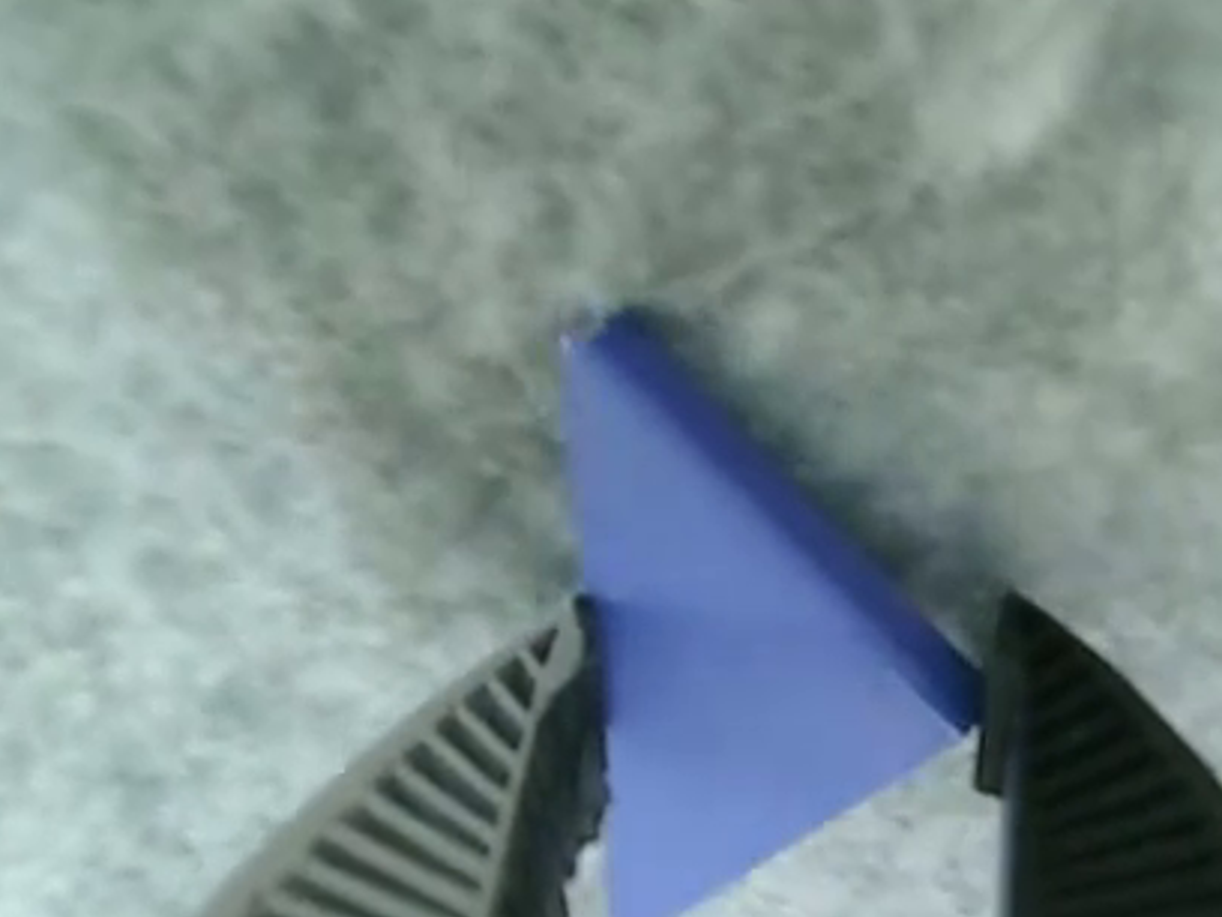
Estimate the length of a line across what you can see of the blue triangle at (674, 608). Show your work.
Actual size ≈ 4.2 cm
Opposite edges: (563, 432), (813, 827)
Size in the image = sqrt((813 - 563)^2 + (827 - 432)^2) = 467 px
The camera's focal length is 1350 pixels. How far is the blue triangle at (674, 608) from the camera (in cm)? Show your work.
Depth = focal length * actual size / size in the image = 1350 * 4.2 / 467 = 12.1 cm
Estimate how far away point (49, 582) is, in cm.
11.6
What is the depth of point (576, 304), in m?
0.107
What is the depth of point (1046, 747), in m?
0.106
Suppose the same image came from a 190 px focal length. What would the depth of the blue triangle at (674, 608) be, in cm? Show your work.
Depth = focal length * actual size / size in the image = 190 * 4.2 / 467 = 1.7 cm
